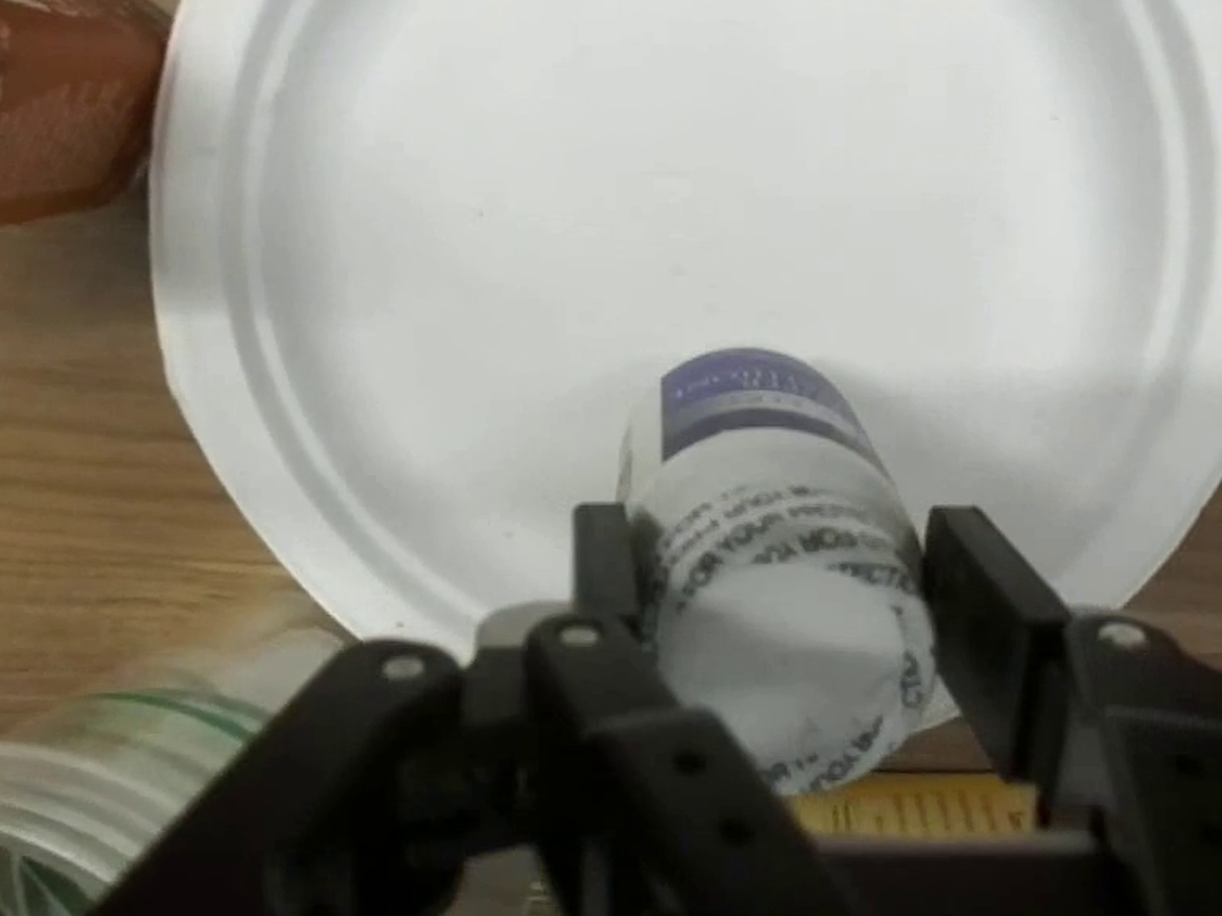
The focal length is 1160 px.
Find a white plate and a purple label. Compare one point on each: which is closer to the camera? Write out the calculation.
White plate: at (633, 105), depth: about 23.5 cm
Purple label: at (737, 385), depth: about 18.9 cm
Comparison: 18.9 < 23.5
Closer to the camera: purple label
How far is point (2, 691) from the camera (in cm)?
30.5
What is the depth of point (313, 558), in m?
0.256
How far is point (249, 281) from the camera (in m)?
0.245
